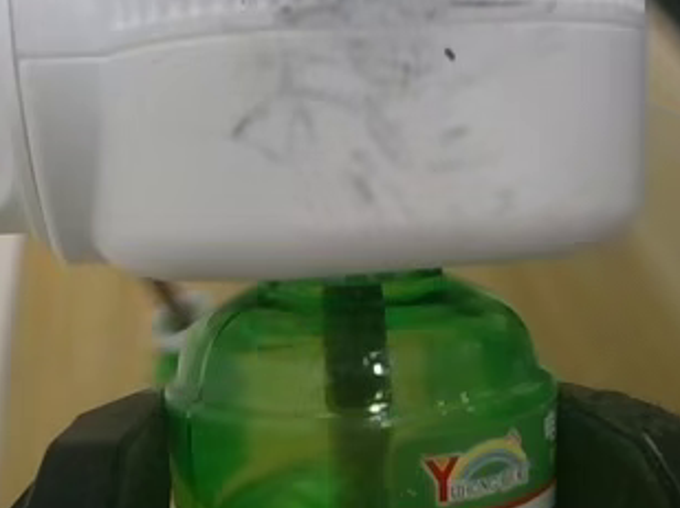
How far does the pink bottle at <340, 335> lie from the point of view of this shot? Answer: not in the image
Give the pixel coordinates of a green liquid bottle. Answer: <362, 482>
